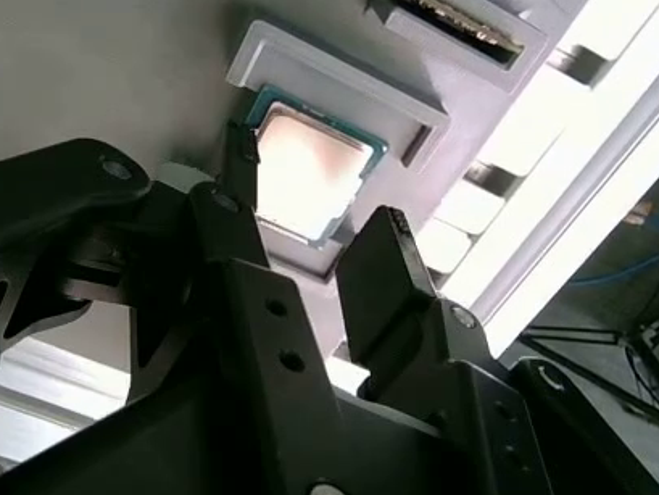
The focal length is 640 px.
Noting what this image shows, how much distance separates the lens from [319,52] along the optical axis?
0.16 metres

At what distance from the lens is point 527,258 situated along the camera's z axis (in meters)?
0.22

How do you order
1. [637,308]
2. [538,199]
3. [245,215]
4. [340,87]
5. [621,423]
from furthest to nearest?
1. [621,423]
2. [637,308]
3. [538,199]
4. [340,87]
5. [245,215]

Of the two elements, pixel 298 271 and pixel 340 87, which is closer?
pixel 340 87

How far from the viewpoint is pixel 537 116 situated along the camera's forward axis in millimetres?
191

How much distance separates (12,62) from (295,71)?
3.05 inches

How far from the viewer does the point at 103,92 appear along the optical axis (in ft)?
0.56

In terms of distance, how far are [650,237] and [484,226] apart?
1189 mm

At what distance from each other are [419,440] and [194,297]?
3.8 centimetres

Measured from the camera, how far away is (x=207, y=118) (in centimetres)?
17.7

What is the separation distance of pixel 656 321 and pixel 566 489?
48.06 inches

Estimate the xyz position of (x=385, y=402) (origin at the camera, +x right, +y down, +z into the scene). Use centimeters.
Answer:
(1.0, 2.8, 11.9)

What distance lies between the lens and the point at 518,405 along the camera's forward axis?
0.10 metres

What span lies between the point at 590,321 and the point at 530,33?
1.33 m

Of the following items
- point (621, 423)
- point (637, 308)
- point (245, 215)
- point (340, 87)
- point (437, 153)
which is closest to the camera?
point (245, 215)

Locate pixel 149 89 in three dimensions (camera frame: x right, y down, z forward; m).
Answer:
(-0.050, -0.043, 0.171)

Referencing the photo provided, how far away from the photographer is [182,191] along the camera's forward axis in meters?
0.12

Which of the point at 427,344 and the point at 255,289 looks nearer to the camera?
the point at 255,289

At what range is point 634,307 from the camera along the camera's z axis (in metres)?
1.35

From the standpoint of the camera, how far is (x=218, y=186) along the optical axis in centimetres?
11.9

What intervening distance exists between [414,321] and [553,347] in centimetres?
128.0

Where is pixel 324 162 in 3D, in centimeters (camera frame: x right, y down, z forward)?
(-0.2, -2.3, 17.1)

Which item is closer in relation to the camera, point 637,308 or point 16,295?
point 16,295
